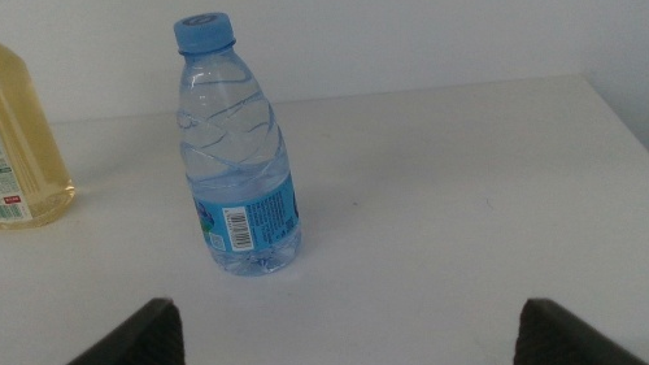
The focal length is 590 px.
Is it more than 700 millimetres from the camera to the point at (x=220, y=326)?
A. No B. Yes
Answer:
A
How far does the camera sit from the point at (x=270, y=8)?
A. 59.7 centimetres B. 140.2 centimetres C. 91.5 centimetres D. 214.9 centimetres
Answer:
A
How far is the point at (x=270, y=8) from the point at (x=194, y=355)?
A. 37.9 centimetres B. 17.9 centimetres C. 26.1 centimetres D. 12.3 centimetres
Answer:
A
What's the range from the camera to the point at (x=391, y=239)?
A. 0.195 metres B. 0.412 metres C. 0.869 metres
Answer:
B
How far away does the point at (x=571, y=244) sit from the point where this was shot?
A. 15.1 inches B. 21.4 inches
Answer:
A
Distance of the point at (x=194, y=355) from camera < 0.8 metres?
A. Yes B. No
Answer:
A
